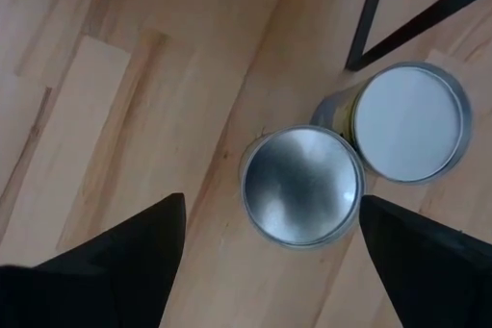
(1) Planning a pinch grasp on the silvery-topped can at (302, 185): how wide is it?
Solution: 6.9 centimeters.
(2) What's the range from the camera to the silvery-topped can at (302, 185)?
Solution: 17.2 centimeters.
